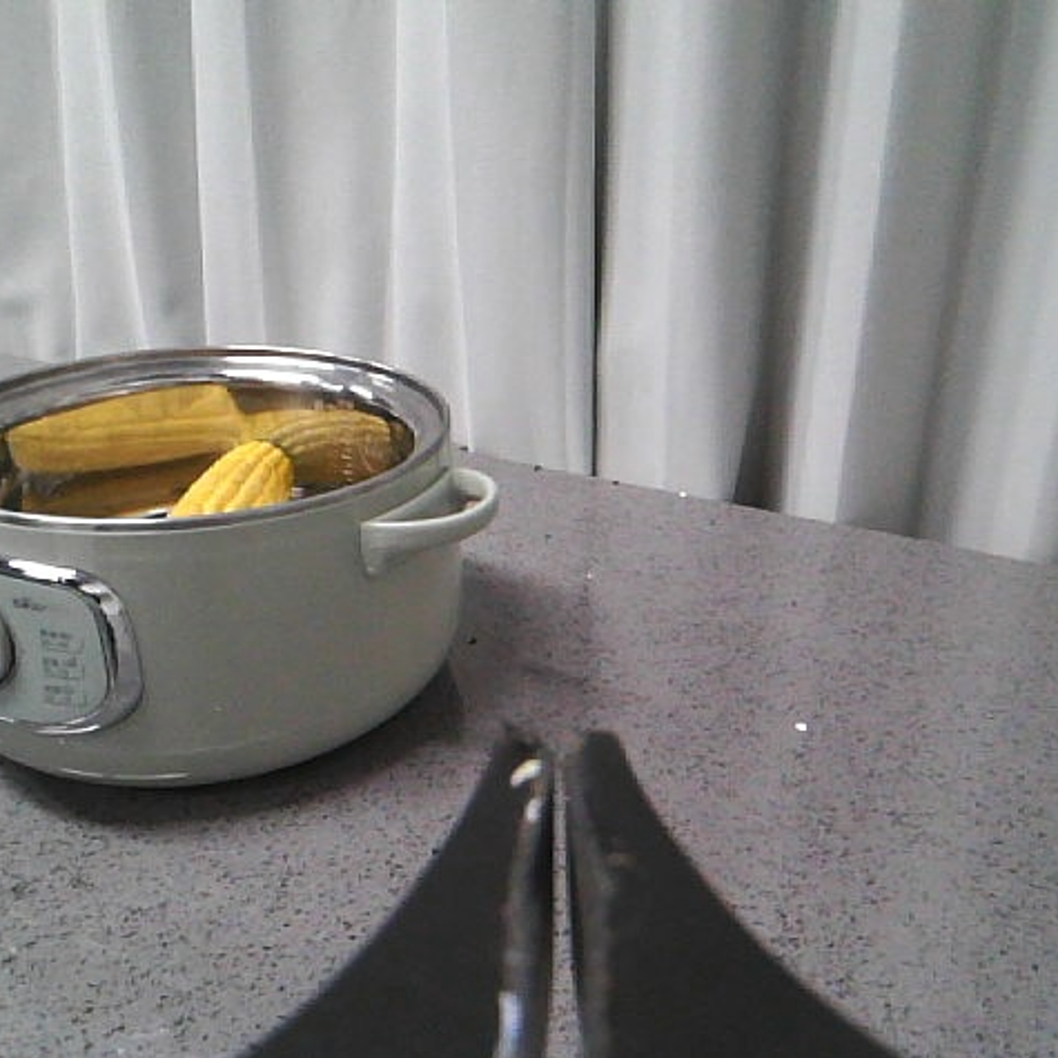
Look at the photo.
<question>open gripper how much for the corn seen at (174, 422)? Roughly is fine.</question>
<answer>4 centimetres.</answer>
